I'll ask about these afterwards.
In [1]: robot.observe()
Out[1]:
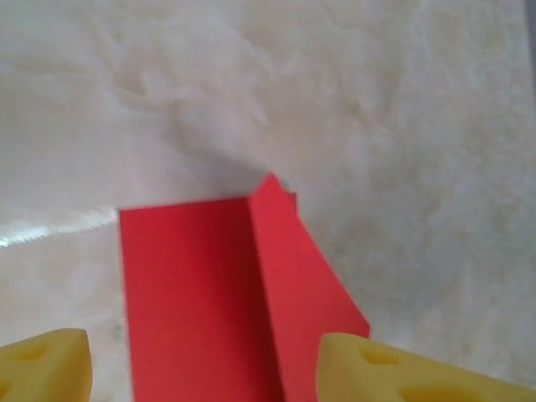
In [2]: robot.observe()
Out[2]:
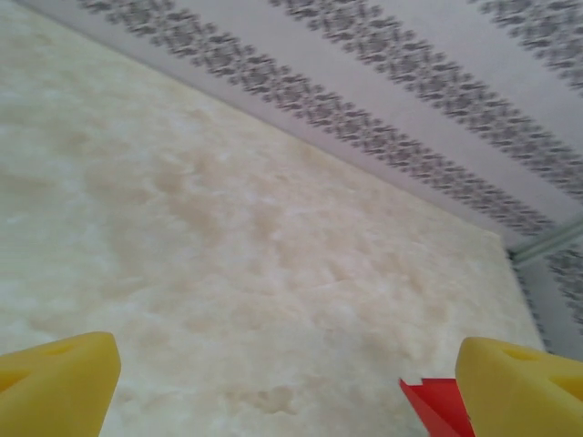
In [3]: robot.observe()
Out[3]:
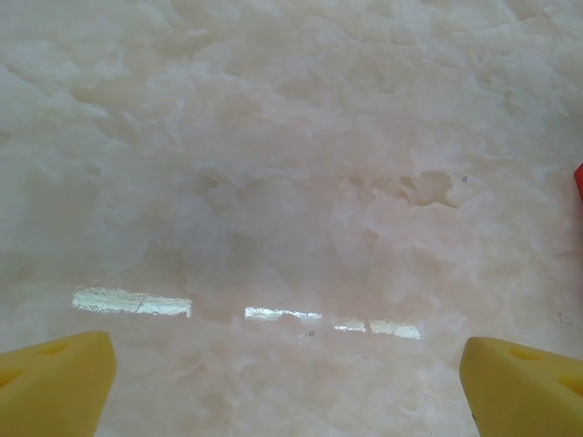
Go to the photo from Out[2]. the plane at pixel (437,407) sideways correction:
12.5 centimetres right
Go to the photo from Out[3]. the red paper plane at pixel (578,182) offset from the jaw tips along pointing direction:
18.8 centimetres
